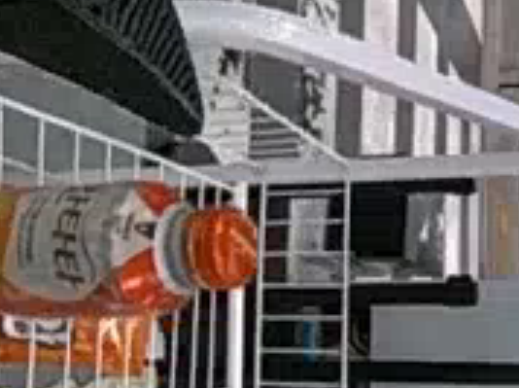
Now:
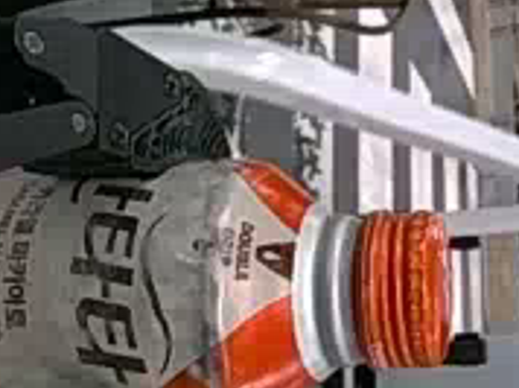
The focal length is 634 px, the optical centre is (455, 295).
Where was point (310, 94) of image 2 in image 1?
[317, 54]
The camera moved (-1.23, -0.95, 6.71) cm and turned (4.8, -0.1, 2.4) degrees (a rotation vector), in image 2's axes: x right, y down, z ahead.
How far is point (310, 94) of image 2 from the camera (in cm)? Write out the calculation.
Match in image 1: (317, 54)
Lens distortion: small
Without the rotation = (317, 54) rotated by (-4.8, 0.1, -2.4) degrees = (313, 119)
Disparity in y = 119 − 94 = 25 px
Pixels from centre = 119 − 295 = -176 px
Depth = (focal length × move down − pixels from centre × move ahead) ÷ disparity = (634 × (-0.95) − (-176) × 6.71) ÷ 25 = (-602.3 − (-1180.96)) ÷ 25 = 578.66 ÷ 25 = 23.1 cm
